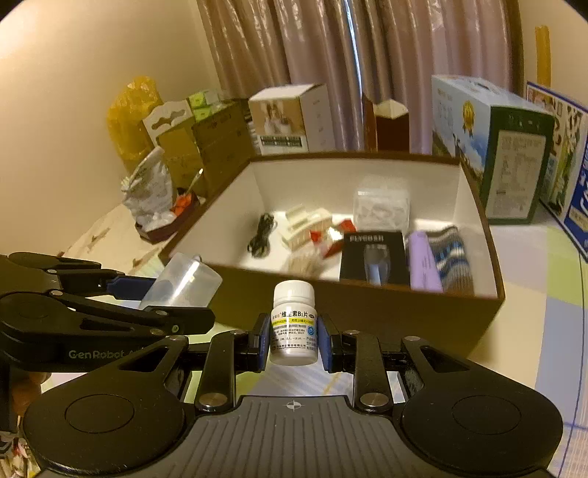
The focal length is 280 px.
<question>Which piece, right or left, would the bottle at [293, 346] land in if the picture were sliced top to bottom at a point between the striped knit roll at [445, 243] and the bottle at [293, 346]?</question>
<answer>Left</answer>
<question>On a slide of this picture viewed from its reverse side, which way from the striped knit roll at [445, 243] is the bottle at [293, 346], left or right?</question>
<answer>Right</answer>
